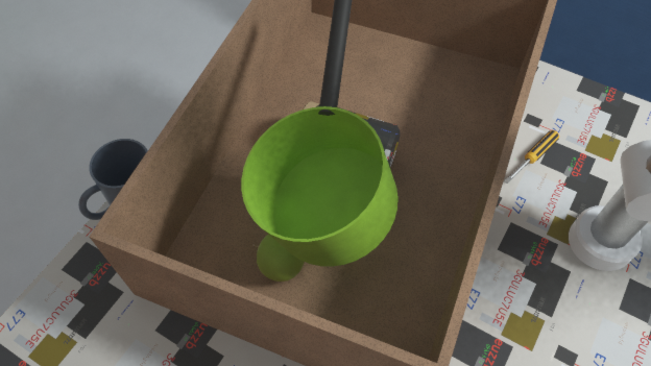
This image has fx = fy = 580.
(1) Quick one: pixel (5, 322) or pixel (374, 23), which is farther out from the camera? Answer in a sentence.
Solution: Pixel (374, 23) is further.
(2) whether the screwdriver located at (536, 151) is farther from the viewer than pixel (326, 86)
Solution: Yes
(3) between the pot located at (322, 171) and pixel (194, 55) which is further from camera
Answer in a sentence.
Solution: It's pixel (194, 55).
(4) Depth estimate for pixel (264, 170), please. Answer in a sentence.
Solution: It's 72.0 cm away.
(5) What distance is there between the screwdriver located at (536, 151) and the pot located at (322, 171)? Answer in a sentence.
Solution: The distance is about 33.9 cm.
